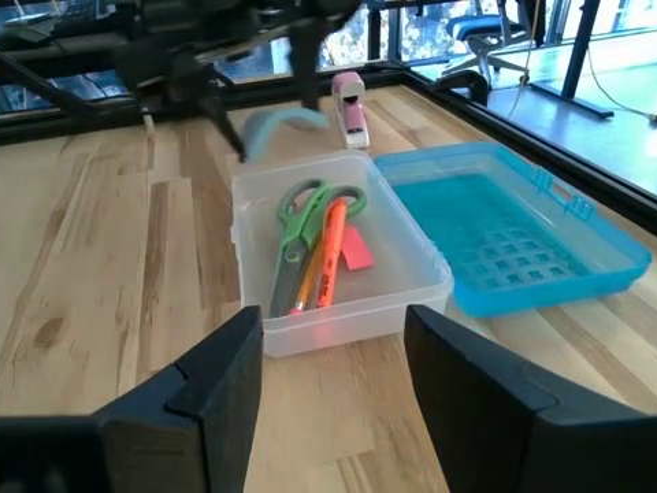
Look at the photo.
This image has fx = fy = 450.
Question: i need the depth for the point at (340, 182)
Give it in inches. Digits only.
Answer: 17.0

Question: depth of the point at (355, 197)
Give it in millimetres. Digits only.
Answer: 411

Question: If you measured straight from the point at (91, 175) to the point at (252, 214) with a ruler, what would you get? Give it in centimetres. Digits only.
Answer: 23.7

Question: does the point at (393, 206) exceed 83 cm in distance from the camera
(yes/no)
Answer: no

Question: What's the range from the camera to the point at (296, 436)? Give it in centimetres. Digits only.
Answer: 23.9

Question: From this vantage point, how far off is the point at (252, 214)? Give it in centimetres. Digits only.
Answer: 42.3

